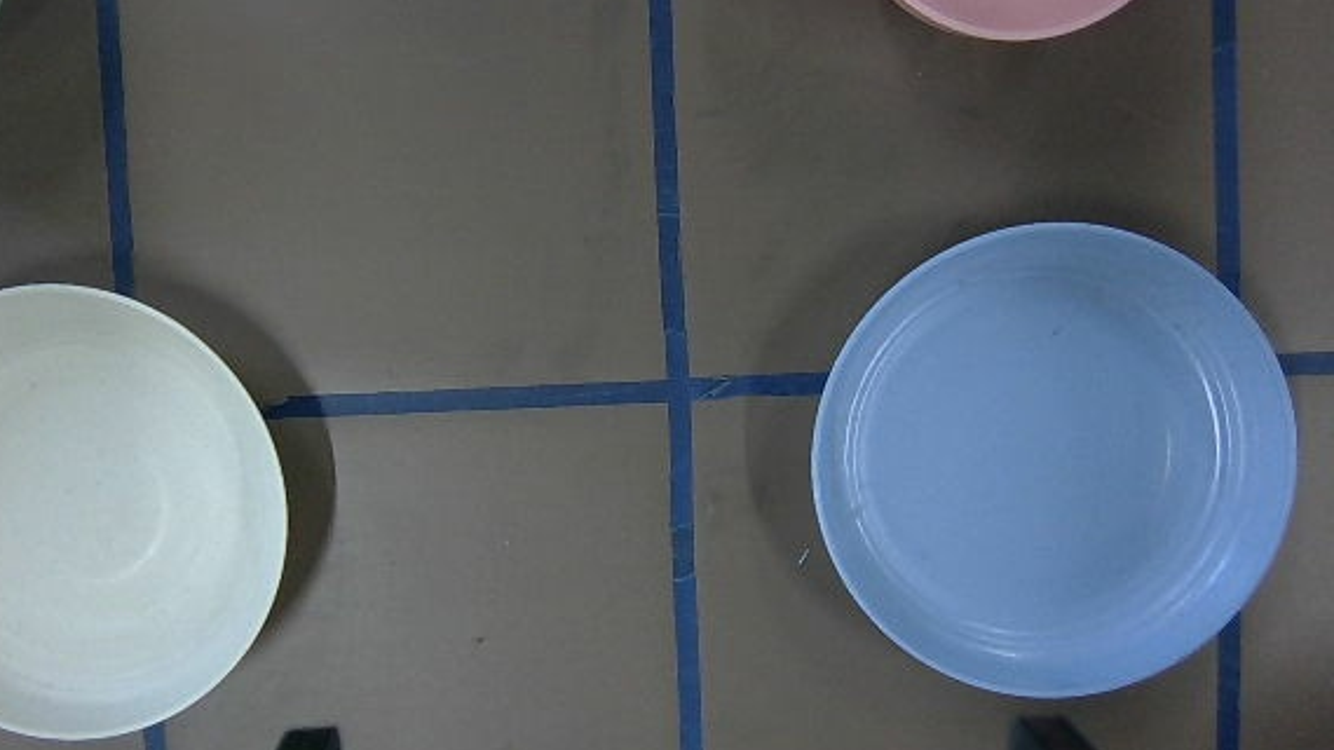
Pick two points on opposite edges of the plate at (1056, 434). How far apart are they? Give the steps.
Physical span ≈ 20.1 cm
Edge pixels: (1053, 223), (1053, 694)
Apparent span = 694 - 223 = 471 px
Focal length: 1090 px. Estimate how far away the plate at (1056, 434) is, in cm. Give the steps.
Distance from the camera = focal length * physical span / apparent span = 1090 * 20.1 / 471 = 46.5 cm
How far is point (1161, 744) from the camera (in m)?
0.485
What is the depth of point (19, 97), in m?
0.491
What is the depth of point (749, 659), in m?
0.491
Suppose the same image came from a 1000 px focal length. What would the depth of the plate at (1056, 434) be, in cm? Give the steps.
Distance from the camera = focal length * physical span / apparent span = 1000 * 20.1 / 471 = 42.7 cm
